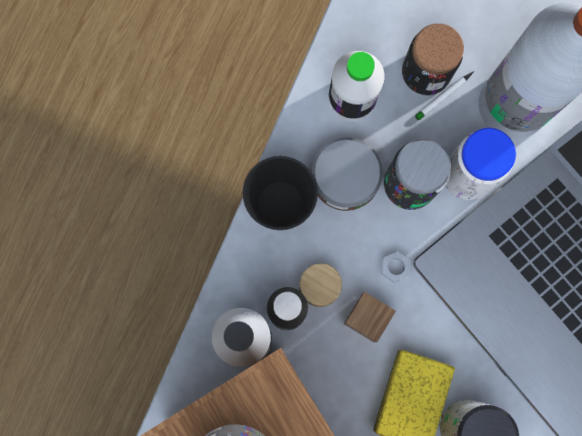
### So how far away from us is the sponge @ (x=414, y=396) in this picture?
110.0 cm.

### So how far away from us is the nut @ (x=404, y=262) in this picture?
114.2 cm.

### So how far away from us is the can @ (x=346, y=173) in this picture?
113.8 cm.

### So how far away from us is the jar @ (x=417, y=173) in this picture?
105.4 cm.

### So how far away from us is the point at (x=271, y=432) in this picture?
84.2 cm.

### So how far away from us is the point at (x=411, y=114) in this picture?
118.5 cm.

